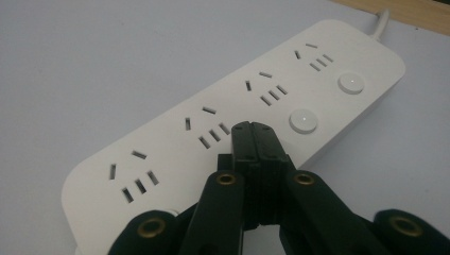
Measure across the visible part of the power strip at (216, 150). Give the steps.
Real size ~ 20.5 cm
Opposite edges: (74, 233), (389, 50)
Apparent size = sqrt((389 - 74)**2 + (233 - 50)**2) = 364 px
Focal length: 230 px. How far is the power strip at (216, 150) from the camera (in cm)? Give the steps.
Distance = focal length * real size / apparent size = 230 * 20.5 / 364 = 13.0 cm
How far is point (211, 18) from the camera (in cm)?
22.1
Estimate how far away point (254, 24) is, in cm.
21.7
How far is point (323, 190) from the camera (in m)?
0.07
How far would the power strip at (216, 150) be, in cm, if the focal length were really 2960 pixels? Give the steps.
Distance = focal length * real size / apparent size = 2960 * 20.5 / 364 = 166.7 cm
